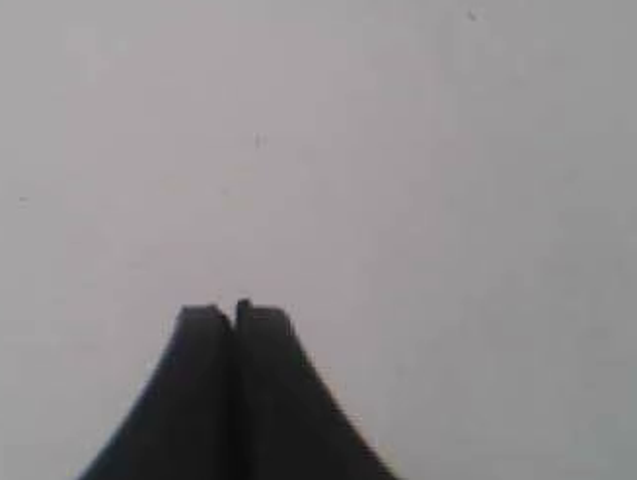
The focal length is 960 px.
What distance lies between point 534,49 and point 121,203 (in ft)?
0.612

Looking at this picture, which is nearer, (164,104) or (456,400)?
(456,400)

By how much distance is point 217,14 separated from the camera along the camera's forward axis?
0.407 m

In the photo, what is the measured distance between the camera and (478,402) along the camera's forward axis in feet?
0.918

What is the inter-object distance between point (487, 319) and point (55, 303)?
0.429ft

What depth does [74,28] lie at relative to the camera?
393 mm

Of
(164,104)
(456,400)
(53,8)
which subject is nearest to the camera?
(456,400)

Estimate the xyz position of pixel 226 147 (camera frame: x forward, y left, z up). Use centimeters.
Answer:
(34.7, 3.3, 3.3)

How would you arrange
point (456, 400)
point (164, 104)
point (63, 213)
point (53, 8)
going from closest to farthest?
point (456, 400) → point (63, 213) → point (164, 104) → point (53, 8)

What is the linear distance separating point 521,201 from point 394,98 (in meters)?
0.067

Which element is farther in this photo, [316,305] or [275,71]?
[275,71]

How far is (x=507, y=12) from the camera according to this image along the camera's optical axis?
419 millimetres

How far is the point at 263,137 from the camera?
1.154 ft

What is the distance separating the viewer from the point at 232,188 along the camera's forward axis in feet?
1.089

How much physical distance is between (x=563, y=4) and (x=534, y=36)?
0.030 m

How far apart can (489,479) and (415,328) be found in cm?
4.9

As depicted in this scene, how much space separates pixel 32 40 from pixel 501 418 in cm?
24.0

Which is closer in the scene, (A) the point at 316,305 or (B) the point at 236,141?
(A) the point at 316,305

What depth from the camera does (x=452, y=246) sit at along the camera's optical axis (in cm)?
32.0

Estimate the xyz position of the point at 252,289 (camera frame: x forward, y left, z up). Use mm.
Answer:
(301, 21, -15)

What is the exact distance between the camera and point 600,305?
308 mm

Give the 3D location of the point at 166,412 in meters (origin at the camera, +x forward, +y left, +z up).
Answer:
(0.091, 0.014, -0.016)

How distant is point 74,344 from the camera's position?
0.282 metres
